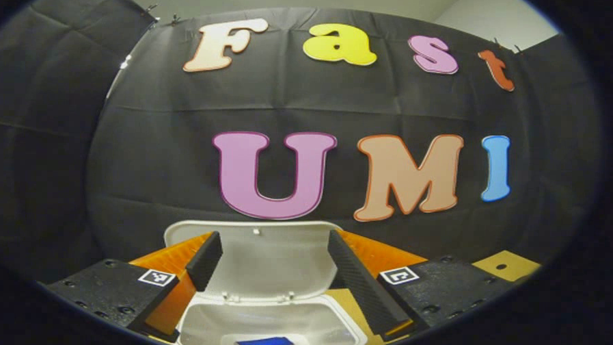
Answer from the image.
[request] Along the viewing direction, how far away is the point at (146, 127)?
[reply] Its depth is about 49.8 cm.
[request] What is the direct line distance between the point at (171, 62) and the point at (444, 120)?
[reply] 89.9 cm or so.
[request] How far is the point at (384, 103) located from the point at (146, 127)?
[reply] Estimated: 69.7 cm.
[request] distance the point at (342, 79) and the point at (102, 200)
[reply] Around 86.1 cm.
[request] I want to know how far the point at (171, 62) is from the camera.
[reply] Looks like 52.4 cm.
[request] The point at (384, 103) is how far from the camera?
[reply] Looks like 53.6 cm.
